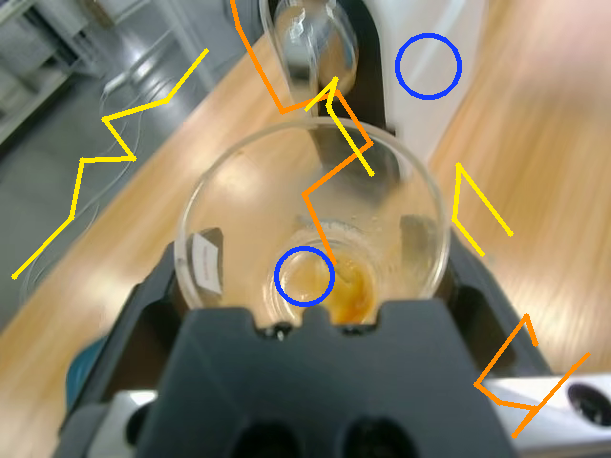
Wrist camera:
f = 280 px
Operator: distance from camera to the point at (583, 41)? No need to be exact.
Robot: roughly 34cm
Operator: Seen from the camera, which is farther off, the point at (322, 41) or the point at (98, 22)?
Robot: the point at (98, 22)
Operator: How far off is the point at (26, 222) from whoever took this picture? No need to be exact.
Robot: roughly 186cm
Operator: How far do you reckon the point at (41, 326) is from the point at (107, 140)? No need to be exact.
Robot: roughly 214cm
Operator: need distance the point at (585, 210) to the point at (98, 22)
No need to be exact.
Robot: roughly 358cm
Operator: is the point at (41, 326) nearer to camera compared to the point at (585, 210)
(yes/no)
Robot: no
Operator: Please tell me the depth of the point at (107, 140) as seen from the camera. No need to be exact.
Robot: roughly 201cm
